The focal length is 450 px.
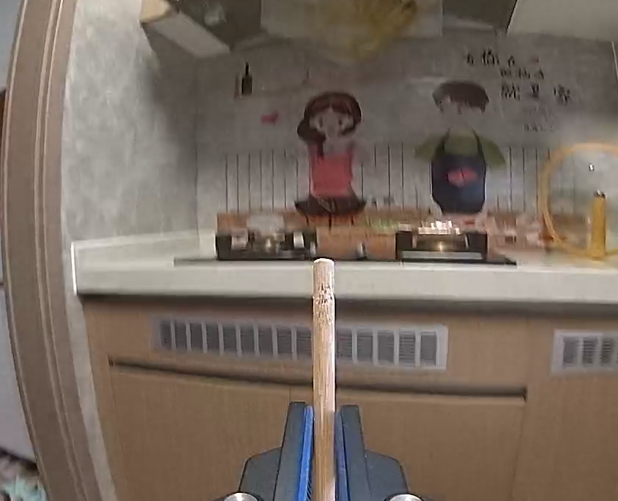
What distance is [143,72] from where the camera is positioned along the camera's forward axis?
1.18m

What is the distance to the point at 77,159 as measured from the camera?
94.7cm

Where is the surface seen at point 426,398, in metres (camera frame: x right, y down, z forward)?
(0.212, 0.265, 0.762)

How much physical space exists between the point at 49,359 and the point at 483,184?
123.1 centimetres

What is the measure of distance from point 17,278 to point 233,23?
928mm

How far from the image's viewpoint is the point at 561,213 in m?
1.18

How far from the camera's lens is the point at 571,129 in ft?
3.82

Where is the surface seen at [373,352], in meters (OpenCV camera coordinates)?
(0.116, 0.182, 0.785)

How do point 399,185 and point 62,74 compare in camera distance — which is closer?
point 62,74

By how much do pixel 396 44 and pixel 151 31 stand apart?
0.75 meters

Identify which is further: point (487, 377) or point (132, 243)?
point (132, 243)

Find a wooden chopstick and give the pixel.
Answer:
(324, 388)

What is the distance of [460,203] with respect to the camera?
127.6 centimetres

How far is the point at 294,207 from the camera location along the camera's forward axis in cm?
142.0

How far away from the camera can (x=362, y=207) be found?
136.0 centimetres

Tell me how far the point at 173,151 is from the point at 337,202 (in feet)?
1.78

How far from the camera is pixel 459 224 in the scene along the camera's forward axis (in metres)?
1.28

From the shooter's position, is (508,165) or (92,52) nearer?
(92,52)
